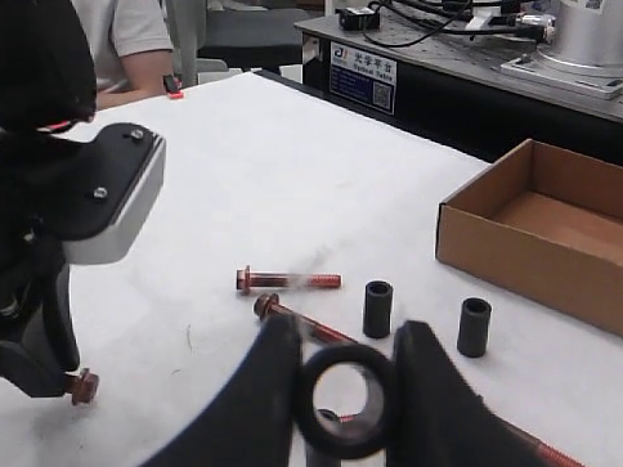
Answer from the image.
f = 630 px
Report the depth value at the black sleeve at pixel (304,405). In centimetres, please. Answer: Estimated at 10.6 cm.
If I drew a straight line from the black sleeve at pixel (304,405) to pixel (509,332), how long would it be? In centimetres, please. Answer: I'd say 31.4 cm.
Say whether pixel (45,351) is located less than 10 cm from the camera that shot this. Write 1 for yes and 0 for no. Answer: 0
Which is the far one, pixel (509,332) or pixel (166,161)? Answer: It's pixel (166,161).
Find the depth of pixel (61,272). In centimetres, please. Answer: Pixel (61,272) sits about 26.5 cm away.
Estimate depth: pixel (515,402). In centimetres, please. Answer: Roughly 34.4 cm from the viewpoint.
distance from camera to pixel (160,81)? In centimetres, please. Answer: Somewhere near 117.0 cm.
Give the 3D distance separating pixel (166,161) and pixel (165,137). In centimetres, please. Answer: Just about 6.0 cm.
